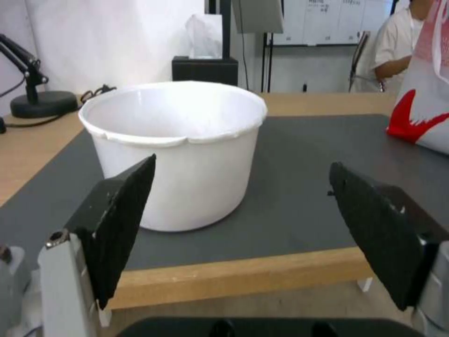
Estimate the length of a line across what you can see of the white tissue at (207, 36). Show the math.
Actual size ~ 10.2 cm
Edge pixels: (188, 36), (222, 36)
Size in pixels = 222 - 188 = 34 px
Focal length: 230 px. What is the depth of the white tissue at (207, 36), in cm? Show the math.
Distance from the camera = focal length * actual size / size in pixels = 230 * 10.2 / 34 = 69.0 cm
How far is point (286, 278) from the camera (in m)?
0.236
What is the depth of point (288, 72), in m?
3.007
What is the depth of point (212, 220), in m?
0.265
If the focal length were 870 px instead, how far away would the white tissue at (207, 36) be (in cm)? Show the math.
Distance from the camera = focal length * actual size / size in pixels = 870 * 10.2 / 34 = 261.0 cm
